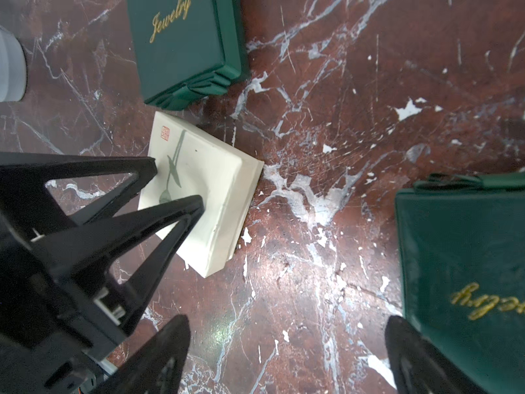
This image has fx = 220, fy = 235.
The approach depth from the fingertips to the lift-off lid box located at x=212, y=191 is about 7.6 centimeters.
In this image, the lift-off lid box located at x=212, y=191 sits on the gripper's left.
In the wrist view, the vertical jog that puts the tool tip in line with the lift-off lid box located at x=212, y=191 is 2.3 centimeters up.
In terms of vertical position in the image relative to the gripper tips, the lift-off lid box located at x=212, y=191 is further up.
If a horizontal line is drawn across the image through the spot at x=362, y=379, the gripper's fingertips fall above it.
